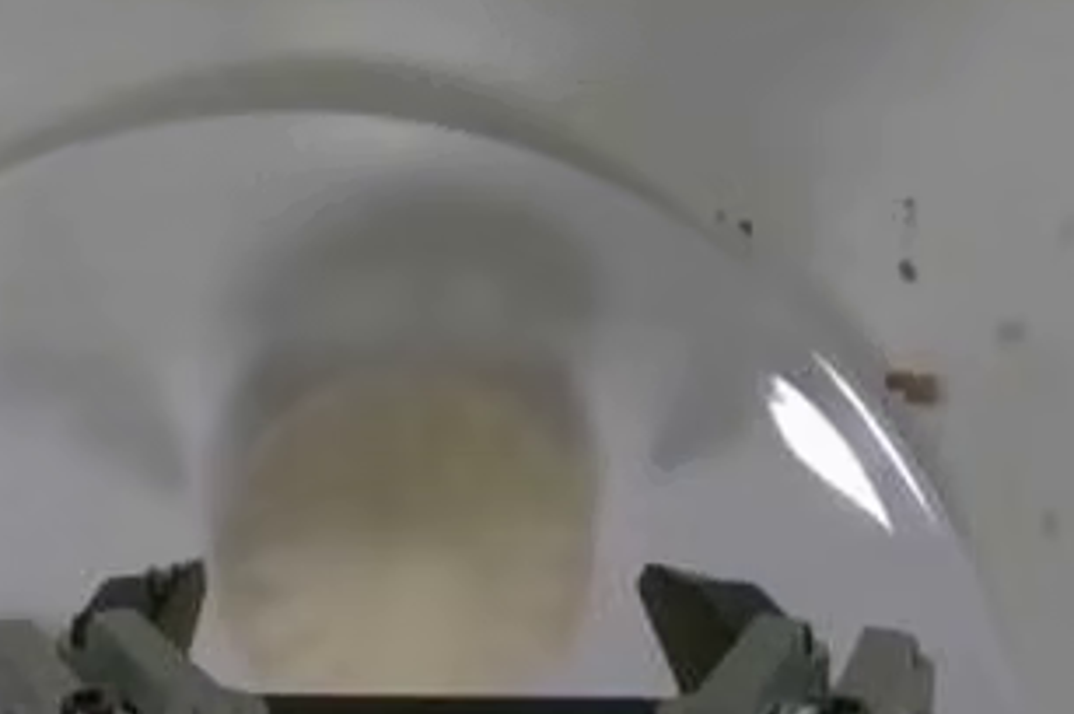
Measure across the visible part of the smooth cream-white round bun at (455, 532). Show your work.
Actual span ≈ 8.4 cm
Opposite edges: (222, 532), (589, 532)
Span in the image = 589 - 222 = 367 px
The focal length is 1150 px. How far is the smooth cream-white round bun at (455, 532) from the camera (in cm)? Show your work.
Distance = focal length × actual span / span in the image = 1150 × 8.4 / 367 = 26.3 cm
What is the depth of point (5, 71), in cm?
27.2
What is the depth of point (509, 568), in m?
0.262
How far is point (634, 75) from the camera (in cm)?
29.2
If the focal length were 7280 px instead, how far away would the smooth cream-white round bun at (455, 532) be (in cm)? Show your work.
Distance = focal length × actual span / span in the image = 7280 × 8.4 / 367 = 166.6 cm
